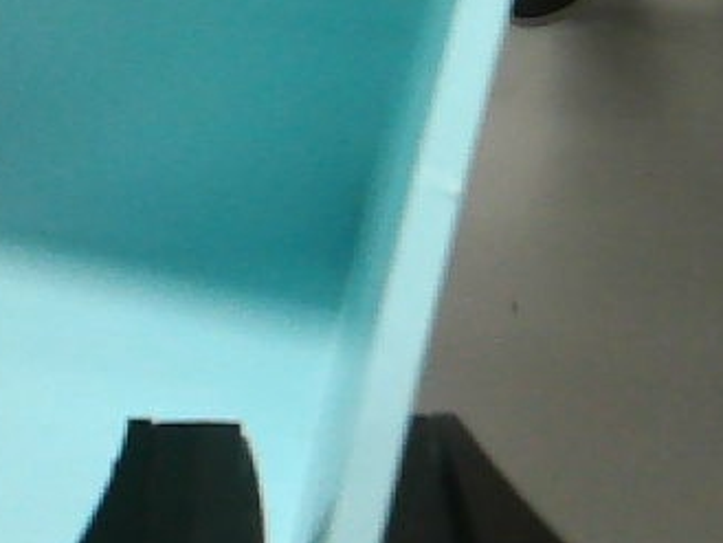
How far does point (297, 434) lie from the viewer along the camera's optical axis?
22.7cm

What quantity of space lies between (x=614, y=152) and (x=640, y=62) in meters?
0.192

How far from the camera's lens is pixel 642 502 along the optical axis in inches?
51.18

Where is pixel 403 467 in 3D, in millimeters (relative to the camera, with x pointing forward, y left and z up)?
(99, -4, -17)

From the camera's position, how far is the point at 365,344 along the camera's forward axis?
10.5 centimetres

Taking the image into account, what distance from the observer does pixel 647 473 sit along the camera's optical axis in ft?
4.325

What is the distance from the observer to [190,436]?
0.106 meters

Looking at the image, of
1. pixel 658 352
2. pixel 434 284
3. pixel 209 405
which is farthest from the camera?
pixel 658 352

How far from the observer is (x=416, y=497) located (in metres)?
0.096

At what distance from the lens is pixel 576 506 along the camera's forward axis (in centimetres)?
130.3

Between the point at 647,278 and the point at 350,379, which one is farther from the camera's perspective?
the point at 647,278

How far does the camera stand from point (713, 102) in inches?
65.23

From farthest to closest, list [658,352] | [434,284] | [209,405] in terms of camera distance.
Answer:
[658,352] → [209,405] → [434,284]

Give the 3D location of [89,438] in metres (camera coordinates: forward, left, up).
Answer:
(0.209, 0.053, -0.032)

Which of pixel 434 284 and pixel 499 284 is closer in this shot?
pixel 434 284

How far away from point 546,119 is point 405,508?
5.199ft

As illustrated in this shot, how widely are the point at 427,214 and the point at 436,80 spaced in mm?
15

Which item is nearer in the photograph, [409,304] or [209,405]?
[409,304]

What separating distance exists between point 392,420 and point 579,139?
1567 millimetres

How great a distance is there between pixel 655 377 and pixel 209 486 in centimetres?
135.2

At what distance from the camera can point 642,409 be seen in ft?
4.479

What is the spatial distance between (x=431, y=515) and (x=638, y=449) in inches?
50.93

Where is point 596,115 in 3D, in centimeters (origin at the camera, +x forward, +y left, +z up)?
(164.5, -35.1, 23.5)
